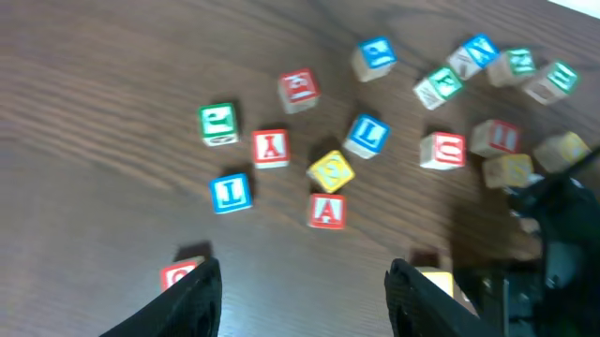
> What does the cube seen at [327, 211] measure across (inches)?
I'd estimate 1.2 in.
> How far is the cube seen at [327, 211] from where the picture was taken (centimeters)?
The camera is 27.3 cm from the cube seen at [327, 211].
